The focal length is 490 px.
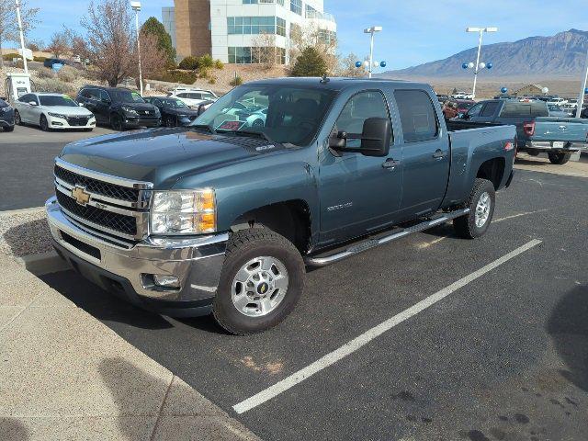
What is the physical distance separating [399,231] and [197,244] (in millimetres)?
2520

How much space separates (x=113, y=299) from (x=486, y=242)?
184 inches

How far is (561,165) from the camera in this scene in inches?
568

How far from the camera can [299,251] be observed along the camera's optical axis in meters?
4.17

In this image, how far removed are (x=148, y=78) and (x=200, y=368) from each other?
163 feet

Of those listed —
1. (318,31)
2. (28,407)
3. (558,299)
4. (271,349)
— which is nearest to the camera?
(28,407)

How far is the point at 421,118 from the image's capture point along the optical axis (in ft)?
16.6

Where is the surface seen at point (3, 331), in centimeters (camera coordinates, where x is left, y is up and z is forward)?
(219, -84, 367)

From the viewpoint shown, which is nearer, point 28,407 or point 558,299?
point 28,407

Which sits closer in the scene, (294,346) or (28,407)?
(28,407)

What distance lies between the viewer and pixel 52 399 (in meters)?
2.95

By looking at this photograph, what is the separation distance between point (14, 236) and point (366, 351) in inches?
167

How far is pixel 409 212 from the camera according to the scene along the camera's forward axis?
505 centimetres

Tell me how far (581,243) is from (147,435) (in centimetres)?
604

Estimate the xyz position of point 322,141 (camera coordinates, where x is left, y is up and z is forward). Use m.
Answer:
(-0.23, 0.64, 3.94)

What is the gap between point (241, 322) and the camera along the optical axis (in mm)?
3643

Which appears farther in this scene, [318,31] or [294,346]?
[318,31]

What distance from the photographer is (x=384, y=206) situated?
4.59 metres

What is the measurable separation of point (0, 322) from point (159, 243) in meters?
1.69

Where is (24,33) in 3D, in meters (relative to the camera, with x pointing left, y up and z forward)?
(20.28, 14.06, 36.62)

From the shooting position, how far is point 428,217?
5.71m

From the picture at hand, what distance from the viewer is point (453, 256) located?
5.81 metres

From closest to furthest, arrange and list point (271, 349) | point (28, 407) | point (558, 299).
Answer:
point (28, 407)
point (271, 349)
point (558, 299)
